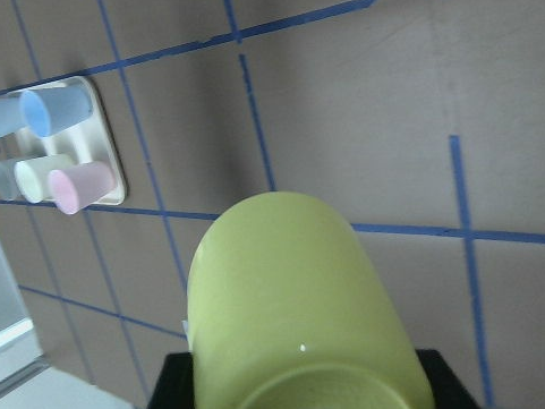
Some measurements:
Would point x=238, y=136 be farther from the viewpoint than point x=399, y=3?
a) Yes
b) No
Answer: a)
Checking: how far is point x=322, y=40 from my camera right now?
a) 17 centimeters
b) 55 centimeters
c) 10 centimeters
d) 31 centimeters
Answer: b)
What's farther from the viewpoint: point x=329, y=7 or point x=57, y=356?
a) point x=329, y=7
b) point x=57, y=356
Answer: b)
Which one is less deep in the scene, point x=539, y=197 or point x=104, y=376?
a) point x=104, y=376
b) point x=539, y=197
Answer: b)
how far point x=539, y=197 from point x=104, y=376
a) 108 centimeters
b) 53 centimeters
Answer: a)
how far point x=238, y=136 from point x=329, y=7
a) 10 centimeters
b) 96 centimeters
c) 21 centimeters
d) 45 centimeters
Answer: c)
